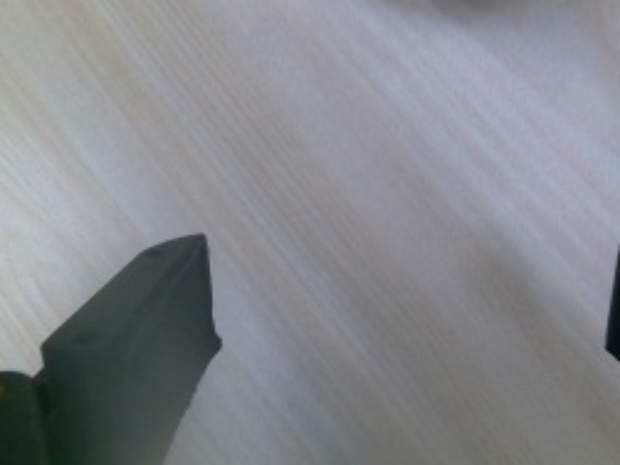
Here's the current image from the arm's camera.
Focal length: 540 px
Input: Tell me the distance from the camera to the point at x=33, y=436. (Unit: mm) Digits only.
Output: 60
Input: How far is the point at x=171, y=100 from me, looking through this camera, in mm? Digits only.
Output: 170
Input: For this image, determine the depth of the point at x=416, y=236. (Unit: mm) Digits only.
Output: 156
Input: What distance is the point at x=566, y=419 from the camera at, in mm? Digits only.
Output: 151
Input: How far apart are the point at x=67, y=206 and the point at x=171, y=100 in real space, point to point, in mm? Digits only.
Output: 48
